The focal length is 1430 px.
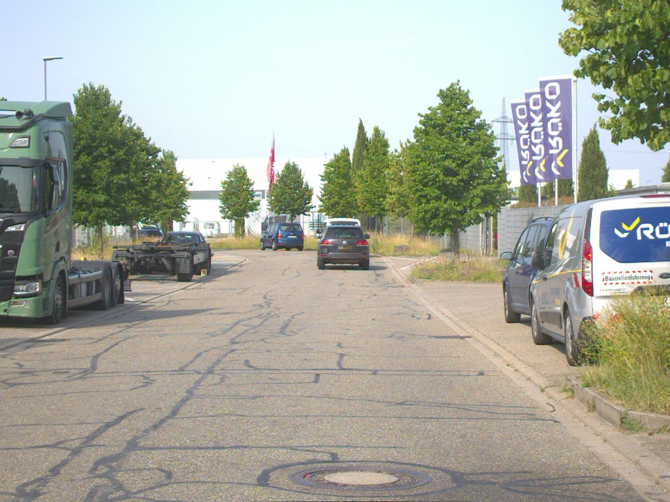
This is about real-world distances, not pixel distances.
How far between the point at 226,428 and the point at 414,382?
12.4 feet

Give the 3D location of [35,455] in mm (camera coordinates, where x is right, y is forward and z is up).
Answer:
(-2011, 9671, -1370)

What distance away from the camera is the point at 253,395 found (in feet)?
42.9

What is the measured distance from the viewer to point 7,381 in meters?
15.1

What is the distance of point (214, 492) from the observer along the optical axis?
27.0 ft

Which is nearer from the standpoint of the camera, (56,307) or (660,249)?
(660,249)

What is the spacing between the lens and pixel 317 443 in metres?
10.1

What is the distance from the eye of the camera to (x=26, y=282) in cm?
2346

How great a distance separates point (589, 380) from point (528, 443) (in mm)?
2489

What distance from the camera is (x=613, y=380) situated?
459 inches

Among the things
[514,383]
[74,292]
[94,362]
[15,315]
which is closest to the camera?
[514,383]

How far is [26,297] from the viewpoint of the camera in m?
23.5

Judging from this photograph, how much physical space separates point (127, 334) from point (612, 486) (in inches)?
568

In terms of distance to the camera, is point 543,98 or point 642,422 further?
point 543,98

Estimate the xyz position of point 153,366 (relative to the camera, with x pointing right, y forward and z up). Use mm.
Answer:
(-2039, 16110, -1287)

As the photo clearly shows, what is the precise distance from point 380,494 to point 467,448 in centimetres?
186

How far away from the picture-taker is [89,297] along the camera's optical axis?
2676cm

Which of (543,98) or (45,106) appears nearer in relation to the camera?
(45,106)

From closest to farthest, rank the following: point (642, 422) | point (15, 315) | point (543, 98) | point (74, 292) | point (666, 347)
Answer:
point (642, 422) < point (666, 347) < point (15, 315) < point (74, 292) < point (543, 98)

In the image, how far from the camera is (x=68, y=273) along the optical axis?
24.5 meters

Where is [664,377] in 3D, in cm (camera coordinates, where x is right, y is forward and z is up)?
(247, 1072, -94)

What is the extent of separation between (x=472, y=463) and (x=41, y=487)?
2.75 metres

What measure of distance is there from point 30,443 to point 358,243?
42.7 metres
